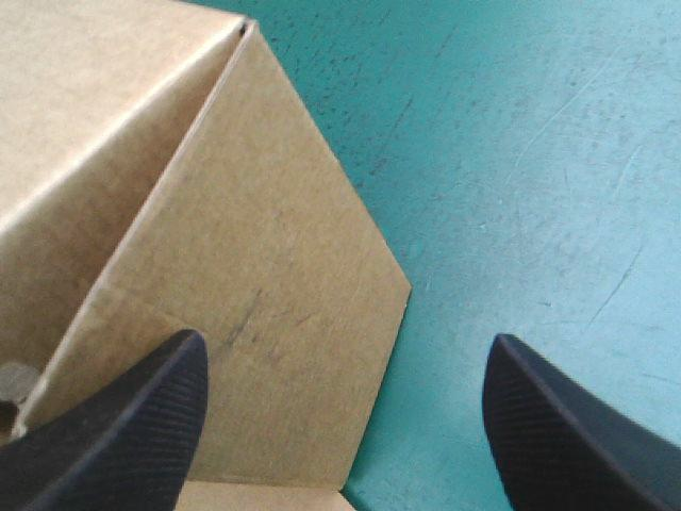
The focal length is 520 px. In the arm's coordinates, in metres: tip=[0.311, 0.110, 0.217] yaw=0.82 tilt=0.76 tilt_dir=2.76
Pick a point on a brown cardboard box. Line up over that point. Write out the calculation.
Brown cardboard box: pixel (178, 196)
Spot straight below the gripper: (436, 395)
Gap right in the image ≈ -0.026 m
Gap up in the image ≈ 0.033 m
Image right, in the arm's axes = (cos(yaw), sin(yaw)) = (cos(0.82), sin(0.82)) = (0.682, 0.731)
Image up, in the arm's axes = (-sin(yaw), cos(yaw)) = (-0.731, 0.682)
Move = gap right × image right + gap up × image up = -0.026 × (0.682, 0.731) + 0.033 × (-0.731, 0.682) = (-0.042, 0.004) m
Goal = tip + move = (0.311, 0.110) + (-0.042, 0.004) = (0.269, 0.114) m
Distance to move = √((-0.042)² + 0.004²) = 0.042 m
Lined up before the move (within 0.02 m)? 0.042 ≥ 0.02, so no
